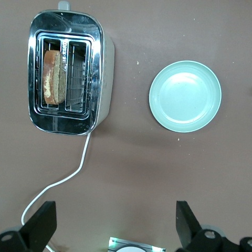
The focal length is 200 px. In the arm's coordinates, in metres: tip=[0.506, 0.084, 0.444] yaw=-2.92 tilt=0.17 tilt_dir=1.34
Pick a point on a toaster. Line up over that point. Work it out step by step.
Toaster: at (106, 57)
Where the gripper would land: (137, 112)
Gap right in the picture ≈ -0.059 m
Gap up in the picture ≈ 0.146 m
Picture right, in the arm's axes = (cos(yaw), sin(yaw)) = (cos(-2.92), sin(-2.92)) = (-0.976, -0.220)
Picture up, in the arm's axes = (-sin(yaw), cos(yaw)) = (0.220, -0.976)
Move = gap right × picture right + gap up × picture up = -0.059 × (-0.976, -0.220) + 0.146 × (0.220, -0.976) = (0.090, -0.130) m
Goal = tip + move = (0.506, 0.084) + (0.090, -0.130) = (0.596, -0.046) m
Length of the move = √(0.090² + (-0.130)²) = 0.158 m
Lined up already (within 0.02 m)? 0.158 ≥ 0.02, so no
